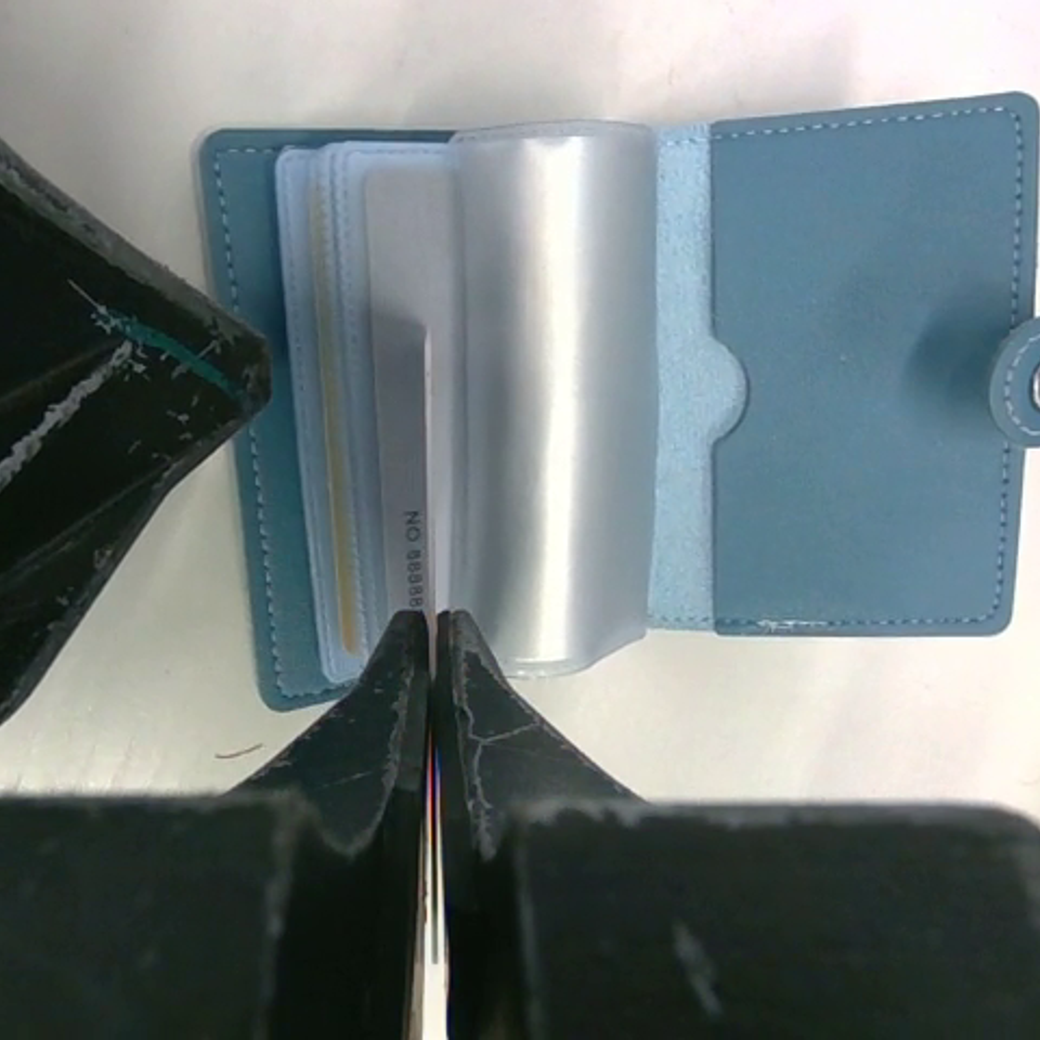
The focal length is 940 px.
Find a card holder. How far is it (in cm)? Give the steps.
Location: (731, 352)
Edge pixels: (657, 131), (708, 629)
Size in the image = √((708 − 657)² + (629 − 131)²) = 501 px
True size ≈ 10.0 cm
Distance from the camera = focal length × true size ÷ size in the image = 940 × 10.0 ÷ 501 = 18.8 cm
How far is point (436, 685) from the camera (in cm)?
11.3
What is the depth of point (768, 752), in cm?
23.9
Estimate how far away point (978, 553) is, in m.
0.184
